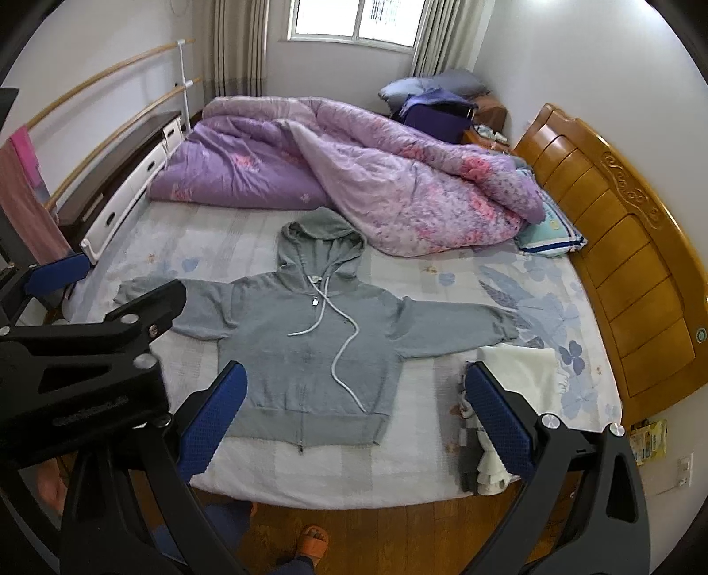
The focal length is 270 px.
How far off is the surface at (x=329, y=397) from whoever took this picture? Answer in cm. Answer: 59.7 cm, roughly.
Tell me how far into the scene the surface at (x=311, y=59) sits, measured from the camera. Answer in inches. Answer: Approximately 82.8 in.
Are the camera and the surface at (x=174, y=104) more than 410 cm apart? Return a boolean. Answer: False
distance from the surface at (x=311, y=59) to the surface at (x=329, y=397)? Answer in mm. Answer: Roughly 3103 mm.
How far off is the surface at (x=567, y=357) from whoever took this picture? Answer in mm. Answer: It's 735 mm away.
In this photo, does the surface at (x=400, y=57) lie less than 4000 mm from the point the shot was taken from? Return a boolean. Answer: True
